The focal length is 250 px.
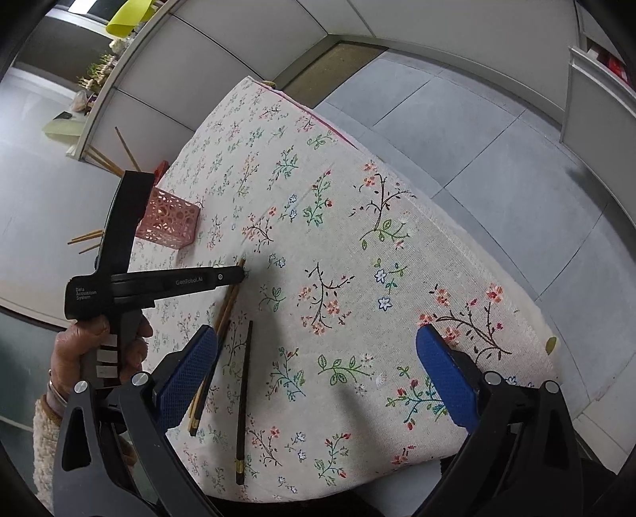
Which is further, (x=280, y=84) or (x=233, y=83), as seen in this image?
(x=280, y=84)

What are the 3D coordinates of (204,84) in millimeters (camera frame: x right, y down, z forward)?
(-518, -796, 810)

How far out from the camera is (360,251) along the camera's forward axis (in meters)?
0.177

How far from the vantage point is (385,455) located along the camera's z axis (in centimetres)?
11.8

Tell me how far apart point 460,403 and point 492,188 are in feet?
1.633

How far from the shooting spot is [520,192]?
360mm

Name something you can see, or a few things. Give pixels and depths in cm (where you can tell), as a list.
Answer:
- wooden chopsticks (226, 310): 25.4 cm
- fuzzy cream sleeve (45, 433)
- dark chopstick (243, 397): 20.9 cm

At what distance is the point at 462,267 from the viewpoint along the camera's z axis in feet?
0.422

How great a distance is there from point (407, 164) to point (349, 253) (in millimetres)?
461

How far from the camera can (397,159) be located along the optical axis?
0.554 meters

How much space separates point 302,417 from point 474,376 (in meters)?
0.147

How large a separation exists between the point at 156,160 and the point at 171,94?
0.352 meters

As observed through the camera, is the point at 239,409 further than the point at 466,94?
No

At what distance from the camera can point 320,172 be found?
0.224m

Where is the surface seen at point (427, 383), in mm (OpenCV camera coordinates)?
(65, 73, 122)

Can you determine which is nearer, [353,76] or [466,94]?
[466,94]

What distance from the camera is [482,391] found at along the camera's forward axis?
0.199ft

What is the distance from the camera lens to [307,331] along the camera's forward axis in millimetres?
188
